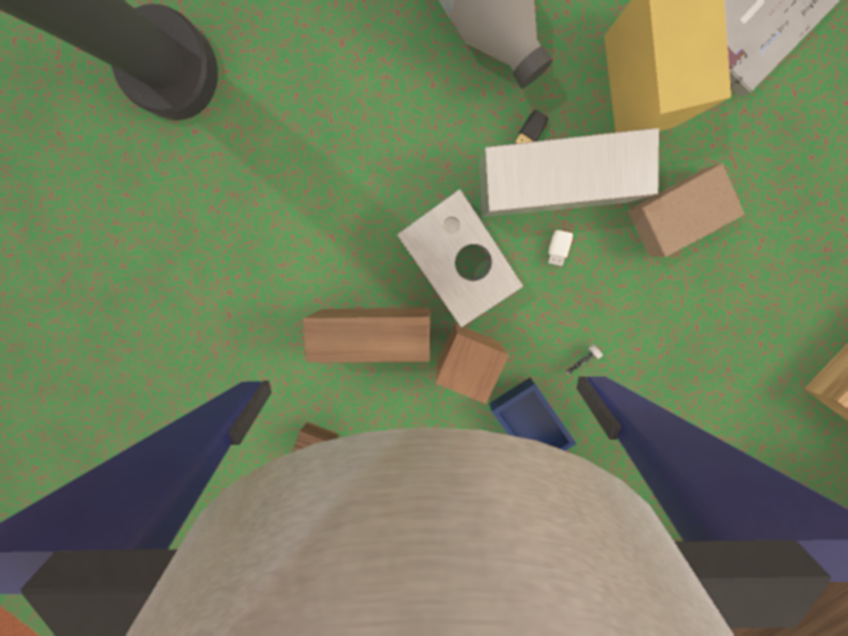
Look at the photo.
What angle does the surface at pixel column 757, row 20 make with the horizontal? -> 0 deg
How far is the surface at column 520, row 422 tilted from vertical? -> 89 deg
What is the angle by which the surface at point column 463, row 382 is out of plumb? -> 90 deg
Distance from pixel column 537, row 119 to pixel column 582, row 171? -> 7 centimetres
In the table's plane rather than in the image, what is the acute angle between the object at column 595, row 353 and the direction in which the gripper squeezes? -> 40 deg
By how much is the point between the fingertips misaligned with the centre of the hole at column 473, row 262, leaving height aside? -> 4 centimetres
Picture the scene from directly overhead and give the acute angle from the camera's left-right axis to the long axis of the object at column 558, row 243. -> 78 deg
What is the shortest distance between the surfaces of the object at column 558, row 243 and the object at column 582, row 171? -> 2 centimetres
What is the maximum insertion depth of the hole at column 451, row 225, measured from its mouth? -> 1 centimetre
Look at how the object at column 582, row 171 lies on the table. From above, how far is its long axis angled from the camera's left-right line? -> 5 deg
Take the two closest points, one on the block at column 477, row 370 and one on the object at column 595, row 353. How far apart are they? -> 7 centimetres
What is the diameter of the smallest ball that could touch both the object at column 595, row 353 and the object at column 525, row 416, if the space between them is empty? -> 3 centimetres
